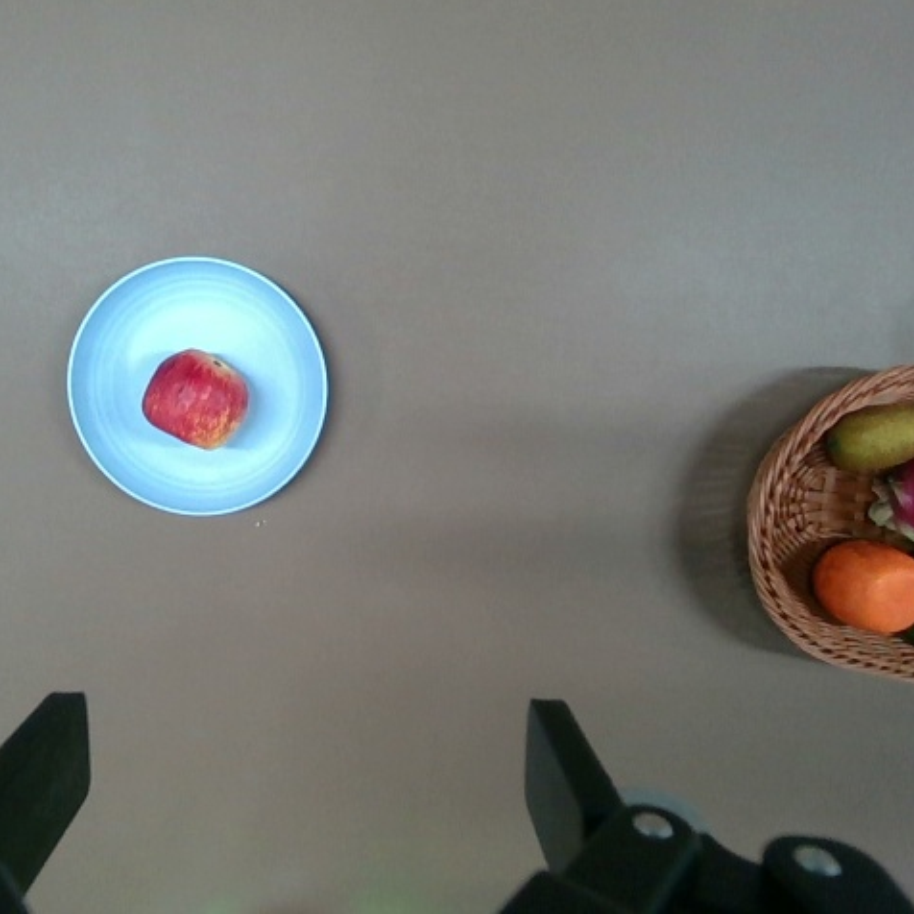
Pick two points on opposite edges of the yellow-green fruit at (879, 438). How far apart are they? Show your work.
Actual span ≈ 4.4 cm
Edges: (874, 408), (885, 467)
Apparent span = sqrt((885 - 874)^2 + (467 - 408)^2) = 60 px
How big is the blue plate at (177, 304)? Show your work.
Actual span ≈ 20.0 cm
Edges: (68, 385), (327, 385)
Apparent span = 327 - 68 = 259 px
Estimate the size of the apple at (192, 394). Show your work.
Actual span ≈ 6.9 cm
Edges: (155, 376), (242, 420)
Apparent span = sqrt((242 - 155)^2 + (420 - 376)^2) = 97 px
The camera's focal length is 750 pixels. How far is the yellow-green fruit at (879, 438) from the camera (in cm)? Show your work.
Depth = focal length * actual span / apparent span = 750 * 4.4 / 60 = 55.0 cm
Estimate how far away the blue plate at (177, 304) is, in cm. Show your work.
Depth = focal length * actual span / apparent span = 750 * 20.0 / 259 = 57.9 cm
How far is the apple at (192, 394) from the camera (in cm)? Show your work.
Depth = focal length * actual span / apparent span = 750 * 6.9 / 97 = 53.4 cm
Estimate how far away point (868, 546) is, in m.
0.577
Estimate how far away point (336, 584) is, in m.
0.627
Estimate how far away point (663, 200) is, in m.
0.578
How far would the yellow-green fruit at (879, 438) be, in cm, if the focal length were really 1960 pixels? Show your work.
Depth = focal length * actual span / apparent span = 1960 * 4.4 / 60 = 143.7 cm
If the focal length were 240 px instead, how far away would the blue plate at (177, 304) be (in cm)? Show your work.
Depth = focal length * actual span / apparent span = 240 * 20.0 / 259 = 18.5 cm
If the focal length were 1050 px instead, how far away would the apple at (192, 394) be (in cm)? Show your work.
Depth = focal length * actual span / apparent span = 1050 * 6.9 / 97 = 74.7 cm
